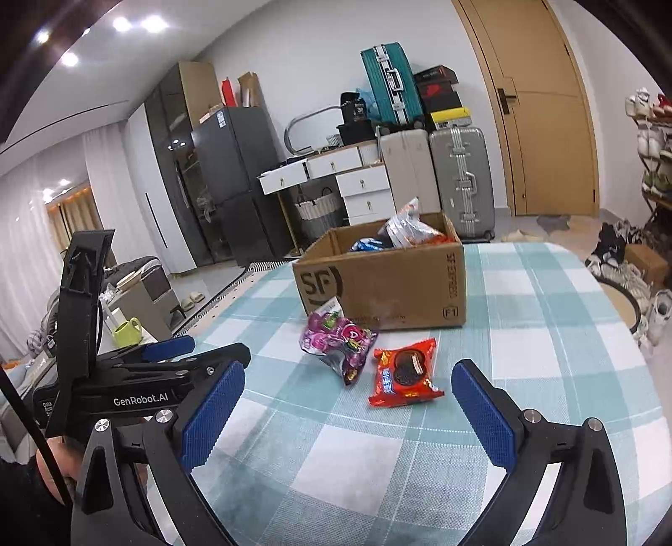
Point to a red cookie packet, then give the depth in mm.
Answer:
(405, 374), 211 mm
In this picture, how far from the camera is the table near (546, 336)? A rough figure will do.
Answer:
221 mm
Find a purple snack bag. Give the pixel, then the depth in mm.
Answer:
(338, 342), 252 mm
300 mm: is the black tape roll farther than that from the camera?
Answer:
I can't tell, because I don't see any black tape roll.
Find the dark fridge. Give the pixel, then the depth in mm.
Answer:
(235, 185), 1972 mm
